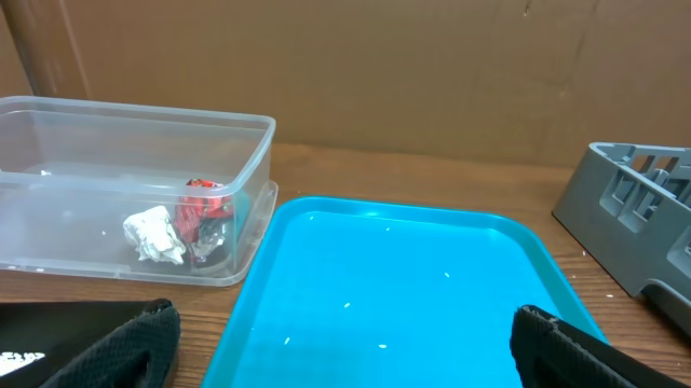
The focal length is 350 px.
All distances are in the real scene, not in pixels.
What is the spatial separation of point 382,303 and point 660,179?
420mm

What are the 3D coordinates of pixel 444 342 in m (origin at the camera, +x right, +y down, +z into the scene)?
(0.079, 0.120, 0.283)

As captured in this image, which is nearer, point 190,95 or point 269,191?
point 269,191

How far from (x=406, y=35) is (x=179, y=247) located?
43.3 centimetres

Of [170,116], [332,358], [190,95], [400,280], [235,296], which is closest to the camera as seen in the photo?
[332,358]

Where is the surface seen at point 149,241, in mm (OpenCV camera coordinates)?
(-166, 40, 294)

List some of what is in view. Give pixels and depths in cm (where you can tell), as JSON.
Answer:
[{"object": "teal tray", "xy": [410, 281], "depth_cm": 33.9}, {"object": "clear tub", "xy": [141, 108]}, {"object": "red wrapper", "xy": [203, 205], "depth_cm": 26.4}]

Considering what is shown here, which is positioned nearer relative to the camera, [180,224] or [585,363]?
[585,363]

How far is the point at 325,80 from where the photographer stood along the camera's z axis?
0.562 m

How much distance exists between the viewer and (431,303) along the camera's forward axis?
31.7 centimetres

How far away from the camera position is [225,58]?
1.800ft

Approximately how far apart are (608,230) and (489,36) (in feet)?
1.048

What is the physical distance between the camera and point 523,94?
0.566 meters

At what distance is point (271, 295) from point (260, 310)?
0.71 inches

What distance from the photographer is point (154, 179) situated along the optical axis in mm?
445

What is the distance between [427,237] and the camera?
0.402 m

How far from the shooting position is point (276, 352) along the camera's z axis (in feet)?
0.859

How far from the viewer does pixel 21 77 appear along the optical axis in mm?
556
